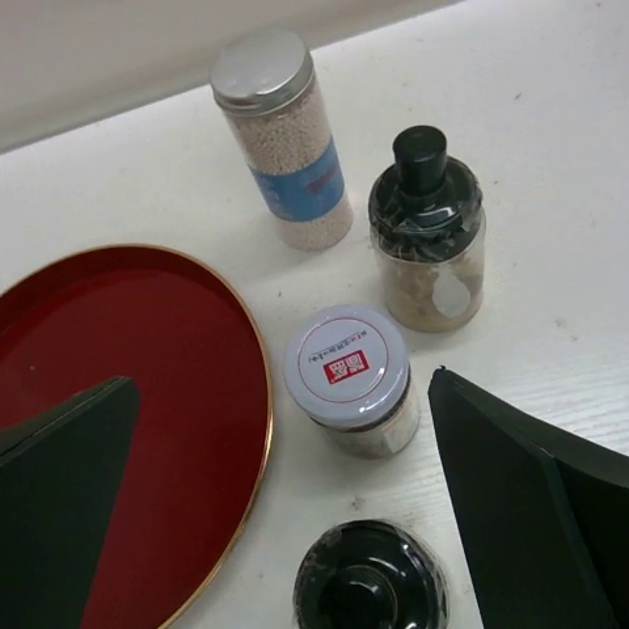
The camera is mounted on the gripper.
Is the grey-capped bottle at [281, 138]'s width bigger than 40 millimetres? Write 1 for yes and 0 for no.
1
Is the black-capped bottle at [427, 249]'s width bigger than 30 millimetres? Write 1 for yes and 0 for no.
1
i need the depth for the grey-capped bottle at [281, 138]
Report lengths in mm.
Its depth is about 297 millimetres.
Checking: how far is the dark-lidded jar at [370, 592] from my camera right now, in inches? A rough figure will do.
Around 7 inches.
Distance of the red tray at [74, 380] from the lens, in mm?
About 400 millimetres.
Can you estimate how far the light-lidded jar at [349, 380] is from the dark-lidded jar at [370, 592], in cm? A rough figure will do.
It comes to 10 centimetres.
